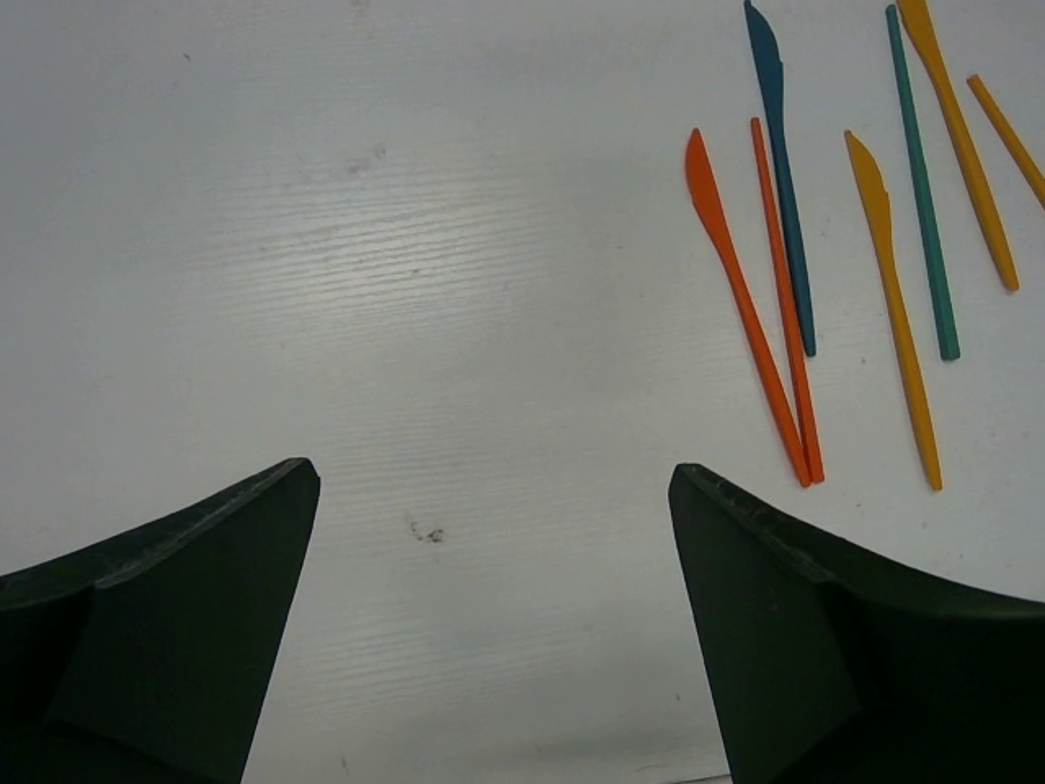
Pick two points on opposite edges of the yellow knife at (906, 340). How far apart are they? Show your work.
True span: about 17.9 cm
Edge pixels: (861, 143), (941, 488)
Span in the image = sqrt((941 - 861)^2 + (488 - 143)^2) = 354 px
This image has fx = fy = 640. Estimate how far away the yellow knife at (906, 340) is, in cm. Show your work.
Depth = focal length * true span / span in the image = 640 * 17.9 / 354 = 32.4 cm
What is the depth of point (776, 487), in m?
0.31
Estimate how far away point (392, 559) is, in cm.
30.5
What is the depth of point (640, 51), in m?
0.32
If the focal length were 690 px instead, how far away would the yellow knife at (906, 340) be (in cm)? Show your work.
Depth = focal length * true span / span in the image = 690 * 17.9 / 354 = 34.9 cm
